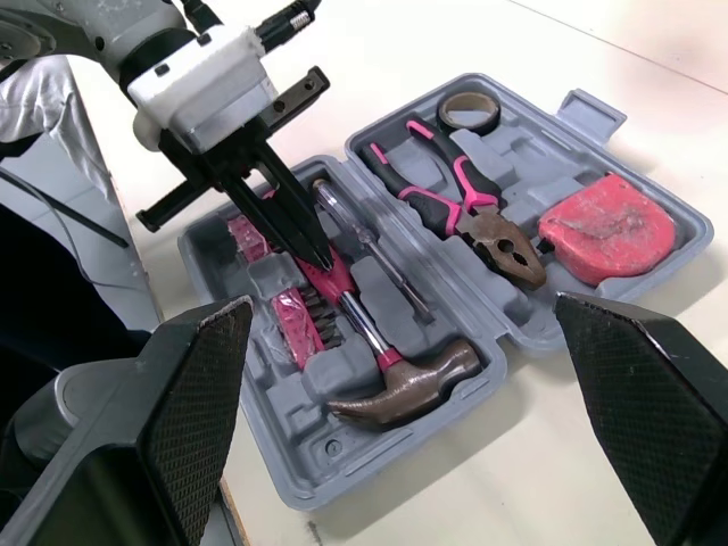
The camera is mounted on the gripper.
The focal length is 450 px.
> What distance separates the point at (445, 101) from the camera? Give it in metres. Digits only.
0.321
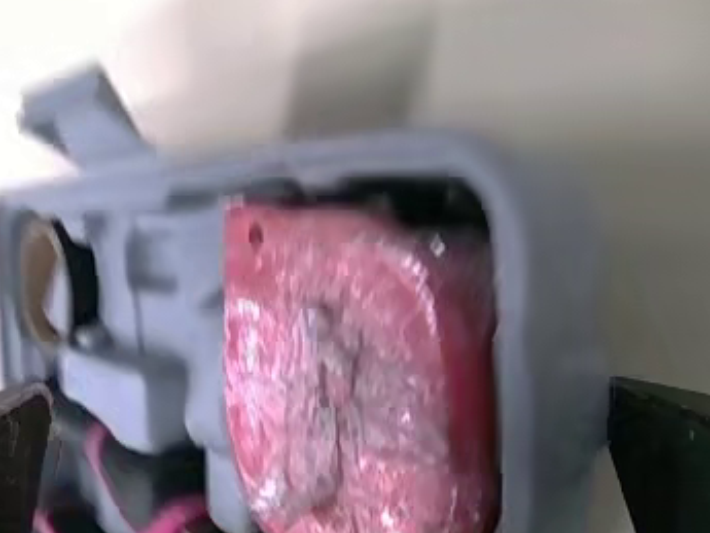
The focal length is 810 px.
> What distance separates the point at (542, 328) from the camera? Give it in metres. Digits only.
0.093
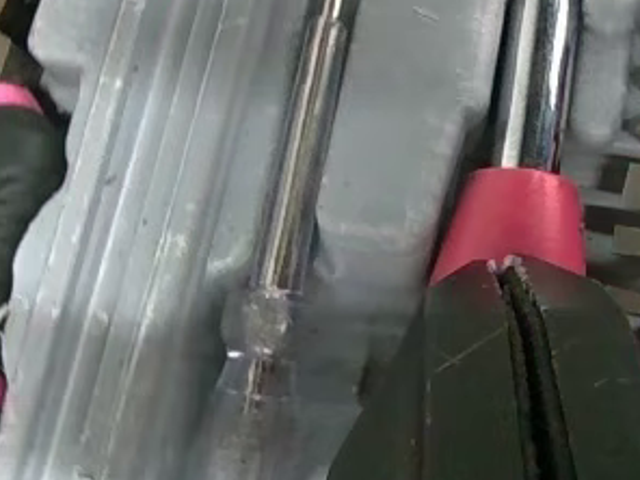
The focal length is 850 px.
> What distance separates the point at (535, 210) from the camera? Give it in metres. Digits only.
0.101
